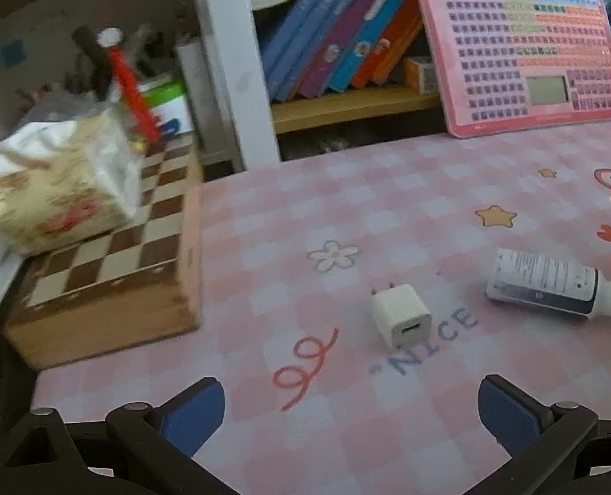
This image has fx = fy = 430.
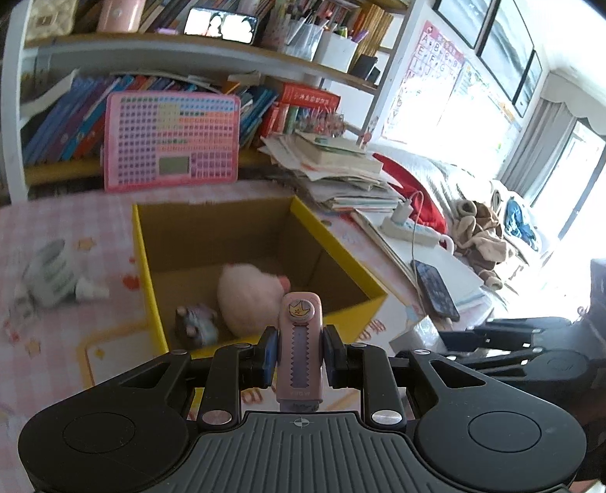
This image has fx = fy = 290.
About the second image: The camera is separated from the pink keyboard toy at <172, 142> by 562 mm.
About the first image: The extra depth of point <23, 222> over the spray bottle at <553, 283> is 47 mm.
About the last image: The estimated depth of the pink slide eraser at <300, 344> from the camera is 133 mm.
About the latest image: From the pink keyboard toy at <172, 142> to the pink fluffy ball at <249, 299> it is 446 mm.
